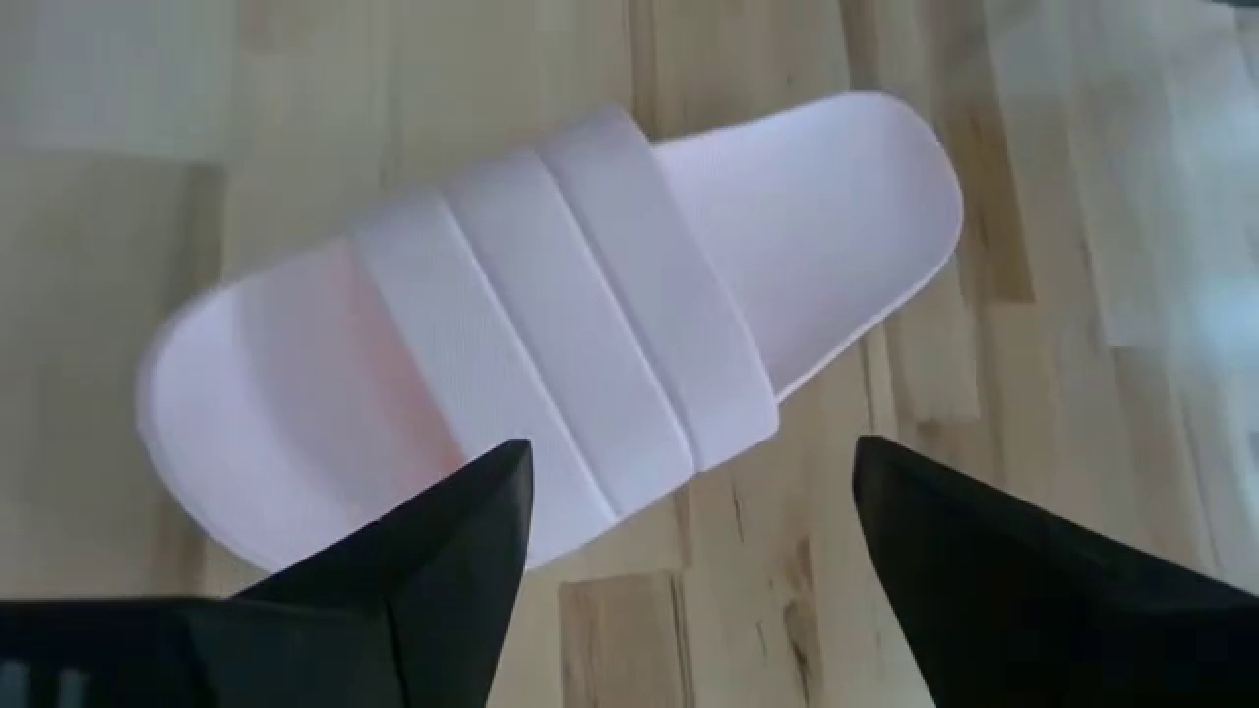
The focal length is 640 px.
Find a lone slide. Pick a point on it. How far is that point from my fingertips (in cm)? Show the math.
Where the fingertips would meet: at (704, 464), depth ≈ 10.9 cm
Lone slide: at (571, 295), depth ≈ 14.1 cm
Forward = object depth - fingertip depth = 14.1 - 10.9 = 3.2 cm
Right of the fingertips ≈ -2.6 cm
Down from the fingertips ≈ -3.2 cm
Distance = √(forward² + right² + down²) = √(3.2² + (-2.6)² + (-3.2)²) = 5.2 cm
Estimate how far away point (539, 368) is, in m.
0.142
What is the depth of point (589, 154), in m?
0.144
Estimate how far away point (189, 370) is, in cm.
14.5
